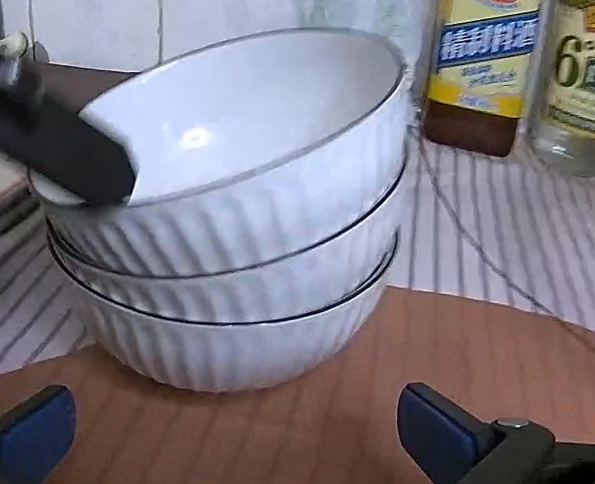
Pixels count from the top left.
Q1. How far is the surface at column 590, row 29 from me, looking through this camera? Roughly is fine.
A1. 36 cm

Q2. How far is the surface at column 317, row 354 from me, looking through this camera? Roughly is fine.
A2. 17 cm

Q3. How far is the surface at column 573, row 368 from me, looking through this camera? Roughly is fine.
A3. 22 cm

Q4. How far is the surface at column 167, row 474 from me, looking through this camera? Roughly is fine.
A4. 16 cm

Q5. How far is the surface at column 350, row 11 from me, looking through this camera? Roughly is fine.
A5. 42 cm

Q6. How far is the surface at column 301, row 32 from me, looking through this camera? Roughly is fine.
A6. 21 cm

